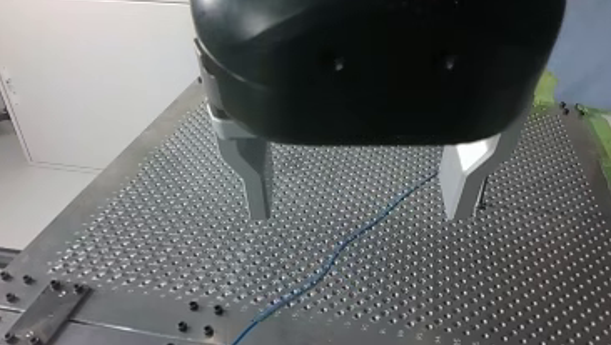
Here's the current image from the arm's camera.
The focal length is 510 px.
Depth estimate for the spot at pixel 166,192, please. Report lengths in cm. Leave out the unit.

78.1

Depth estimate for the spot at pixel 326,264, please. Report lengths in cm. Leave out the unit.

64.4

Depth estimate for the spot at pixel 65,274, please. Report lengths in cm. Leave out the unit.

63.4

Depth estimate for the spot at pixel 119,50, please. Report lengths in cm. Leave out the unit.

171.8

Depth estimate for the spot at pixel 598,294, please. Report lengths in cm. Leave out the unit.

59.6

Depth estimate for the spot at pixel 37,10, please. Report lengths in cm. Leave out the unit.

171.1

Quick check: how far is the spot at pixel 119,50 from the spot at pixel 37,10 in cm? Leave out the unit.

29.1

